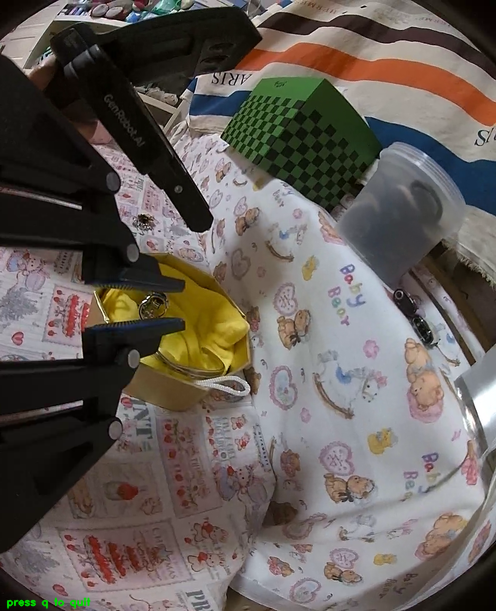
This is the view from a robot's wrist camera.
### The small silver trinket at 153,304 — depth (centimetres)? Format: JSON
{"answer_cm": 17.8}

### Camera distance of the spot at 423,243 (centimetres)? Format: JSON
{"answer_cm": 13.7}

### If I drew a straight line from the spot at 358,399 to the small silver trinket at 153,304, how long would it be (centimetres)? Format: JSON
{"answer_cm": 16.1}

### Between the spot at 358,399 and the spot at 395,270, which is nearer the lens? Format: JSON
{"answer": "spot at 358,399"}

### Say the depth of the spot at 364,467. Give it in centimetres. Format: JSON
{"answer_cm": 10.3}

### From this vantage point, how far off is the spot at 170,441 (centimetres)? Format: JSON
{"answer_cm": 13.0}

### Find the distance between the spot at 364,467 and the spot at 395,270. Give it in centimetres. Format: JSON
{"answer_cm": 14.8}

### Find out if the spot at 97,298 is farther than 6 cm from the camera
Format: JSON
{"answer": true}

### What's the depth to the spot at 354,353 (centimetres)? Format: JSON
{"answer_cm": 12.6}

